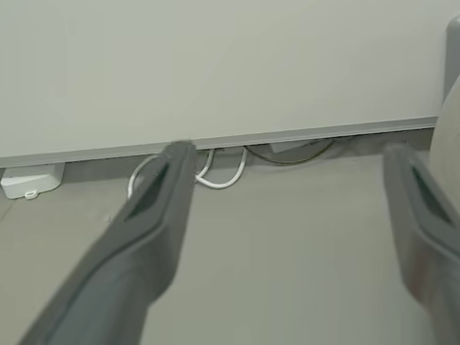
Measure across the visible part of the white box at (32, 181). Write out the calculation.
True span ≈ 10.0 cm
Edge pixels: (0, 185), (61, 179)
Apparent span = √((61 − 0)² + (185 − 179)²) = 61 px
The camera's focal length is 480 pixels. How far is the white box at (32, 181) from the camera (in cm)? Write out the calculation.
Depth = focal length × true span / apparent span = 480 × 10.0 / 61 = 78.7 cm
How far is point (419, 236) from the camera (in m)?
0.079
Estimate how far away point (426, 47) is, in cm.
65.9
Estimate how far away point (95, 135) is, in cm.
75.1
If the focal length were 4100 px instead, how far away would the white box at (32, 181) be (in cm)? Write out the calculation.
Depth = focal length × true span / apparent span = 4100 × 10.0 / 61 = 672.1 cm
